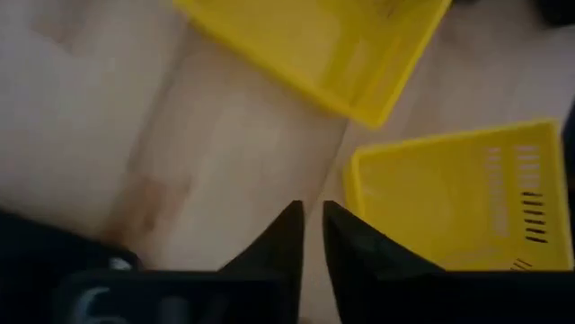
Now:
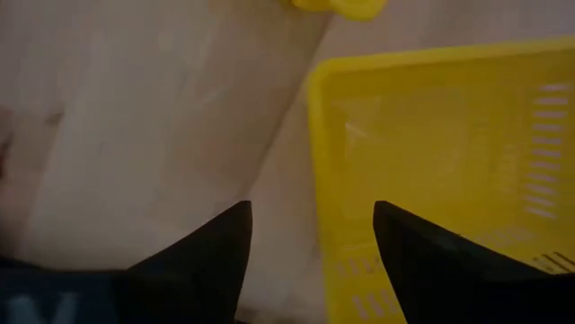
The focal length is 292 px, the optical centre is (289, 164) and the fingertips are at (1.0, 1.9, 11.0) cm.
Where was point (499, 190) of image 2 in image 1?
[477, 223]
